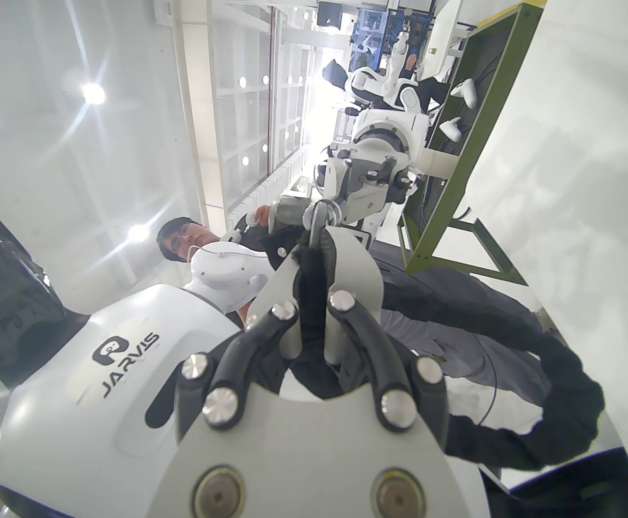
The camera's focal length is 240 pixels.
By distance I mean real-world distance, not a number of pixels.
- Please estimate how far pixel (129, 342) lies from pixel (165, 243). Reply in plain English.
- Somewhere around 0.79 m.
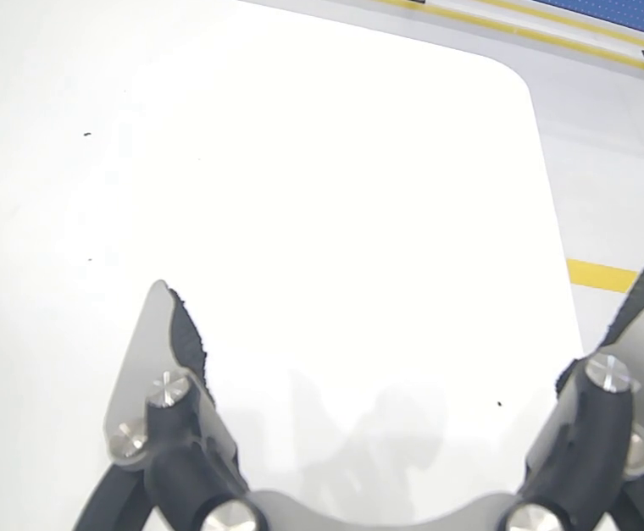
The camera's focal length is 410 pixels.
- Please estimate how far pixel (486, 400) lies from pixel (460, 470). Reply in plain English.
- Somewhere around 0.04 m.
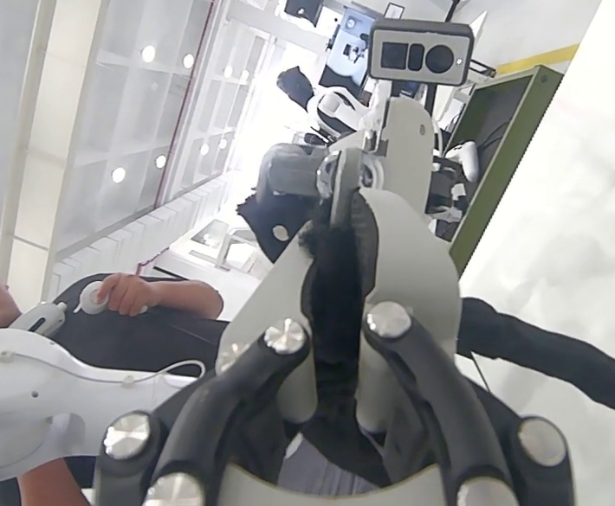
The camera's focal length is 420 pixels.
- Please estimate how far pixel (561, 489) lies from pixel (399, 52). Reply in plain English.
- Somewhere around 0.26 m.
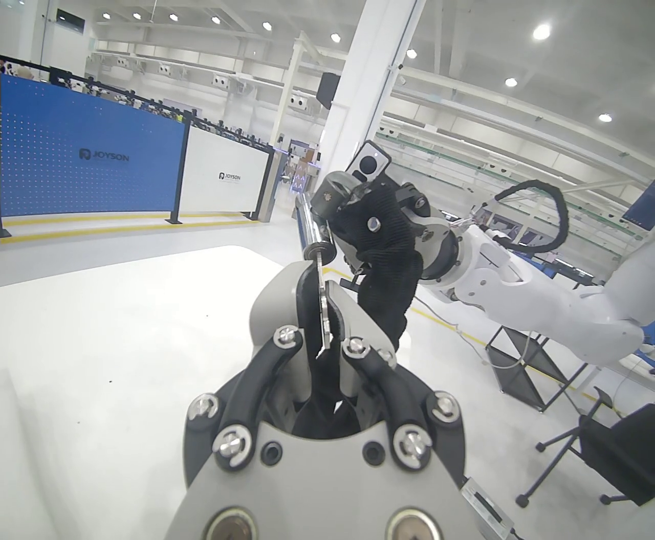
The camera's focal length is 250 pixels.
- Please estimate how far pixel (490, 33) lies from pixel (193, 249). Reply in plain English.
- Somewhere around 5.35 m.
